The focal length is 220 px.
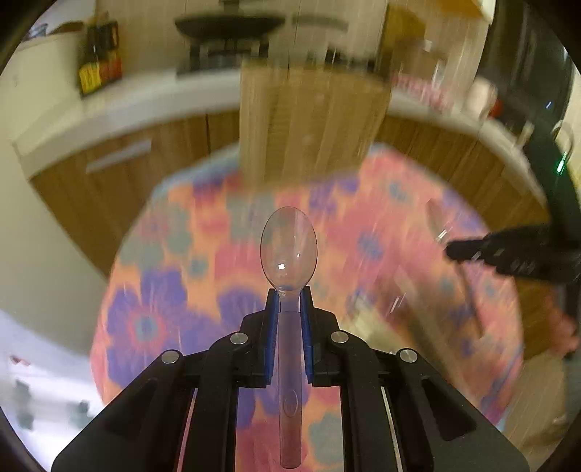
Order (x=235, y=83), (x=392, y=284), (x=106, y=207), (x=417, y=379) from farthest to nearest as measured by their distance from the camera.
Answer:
(x=106, y=207) → (x=235, y=83) → (x=392, y=284) → (x=417, y=379)

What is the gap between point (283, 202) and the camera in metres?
0.268

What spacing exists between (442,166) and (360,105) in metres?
0.802

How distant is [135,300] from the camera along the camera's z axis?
0.167 meters

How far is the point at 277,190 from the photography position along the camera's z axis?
0.917ft

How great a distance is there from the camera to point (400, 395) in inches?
1.94

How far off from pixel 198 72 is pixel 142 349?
45.9 cm

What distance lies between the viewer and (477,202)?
29.81 inches

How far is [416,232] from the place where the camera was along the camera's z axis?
0.898ft

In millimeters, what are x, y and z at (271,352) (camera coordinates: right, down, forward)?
(-7, 40, 73)

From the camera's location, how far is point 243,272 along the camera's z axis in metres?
0.205

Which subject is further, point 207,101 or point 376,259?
point 207,101

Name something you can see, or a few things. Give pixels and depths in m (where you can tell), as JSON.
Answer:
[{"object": "clear plastic spoon", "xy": [289, 247]}, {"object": "white counter", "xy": [120, 109], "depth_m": 0.224}, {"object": "wicker basket", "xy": [312, 120], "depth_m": 0.217}, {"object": "floral tablecloth", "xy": [174, 276], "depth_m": 0.190}]

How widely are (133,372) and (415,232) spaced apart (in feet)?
1.180

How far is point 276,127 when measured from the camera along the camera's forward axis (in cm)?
21.1

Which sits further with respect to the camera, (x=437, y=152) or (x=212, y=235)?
(x=437, y=152)

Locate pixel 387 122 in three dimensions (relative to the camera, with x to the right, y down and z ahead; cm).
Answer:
(25.0, -30.7, 48.0)
